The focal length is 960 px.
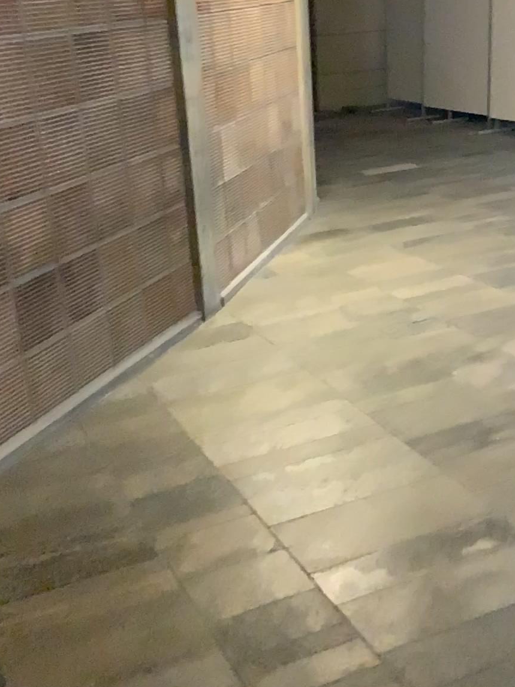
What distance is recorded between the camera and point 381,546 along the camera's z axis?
8.45ft

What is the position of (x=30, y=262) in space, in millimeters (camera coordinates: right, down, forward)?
(-757, -270, 3215)

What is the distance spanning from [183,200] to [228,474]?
1552mm

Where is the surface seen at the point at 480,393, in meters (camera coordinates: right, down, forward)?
(0.80, 0.18, 3.43)

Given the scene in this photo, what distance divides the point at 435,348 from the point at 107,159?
1493 millimetres

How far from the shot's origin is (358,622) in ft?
7.51

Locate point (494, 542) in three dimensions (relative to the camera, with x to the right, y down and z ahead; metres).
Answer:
(0.63, 0.53, 2.55)

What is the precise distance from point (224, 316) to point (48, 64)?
153cm

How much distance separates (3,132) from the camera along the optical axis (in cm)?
302

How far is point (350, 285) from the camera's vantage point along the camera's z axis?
15.3 ft

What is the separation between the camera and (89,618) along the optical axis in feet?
7.79

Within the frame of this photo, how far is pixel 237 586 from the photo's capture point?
8.06 ft

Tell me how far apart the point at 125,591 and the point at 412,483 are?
924mm

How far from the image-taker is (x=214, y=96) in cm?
446

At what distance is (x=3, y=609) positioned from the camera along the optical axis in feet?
7.99

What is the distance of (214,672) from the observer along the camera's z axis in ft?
7.08
